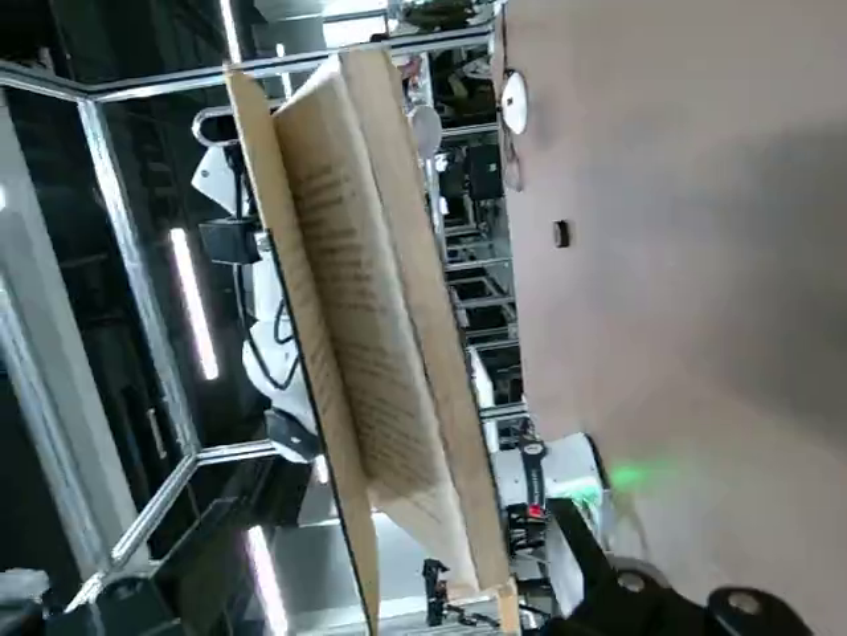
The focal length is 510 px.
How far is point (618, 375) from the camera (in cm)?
86.0
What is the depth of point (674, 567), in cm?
74.1
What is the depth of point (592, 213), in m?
0.87
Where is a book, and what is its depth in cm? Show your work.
Pixel: (334, 171)
Endpoints: (300, 351), (455, 314)
Size in pixels = √((455 − 300)² + (351 − 314)²) = 159 px
Real size ≈ 6.9 cm
Distance = focal length × real size / size in pixels = 510 × 6.9 / 159 = 22.1 cm
